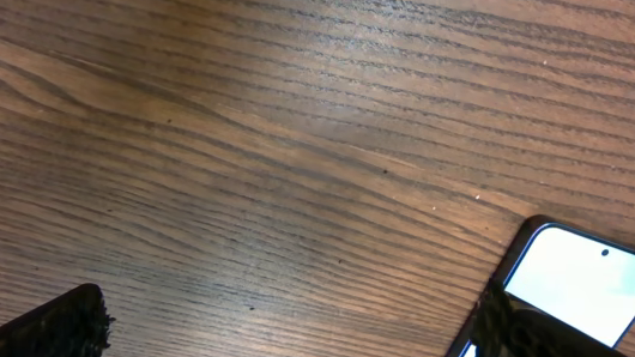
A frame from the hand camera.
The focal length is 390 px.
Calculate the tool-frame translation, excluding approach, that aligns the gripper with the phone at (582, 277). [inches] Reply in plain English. The sideways and vertical offset from the gripper's axis to the phone at (582, 277) is 5.2 in right and 1.9 in down.
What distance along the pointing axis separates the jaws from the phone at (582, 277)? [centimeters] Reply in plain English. The remaining forward travel before the fingers are even with the phone at (582, 277) is 6.6 cm.
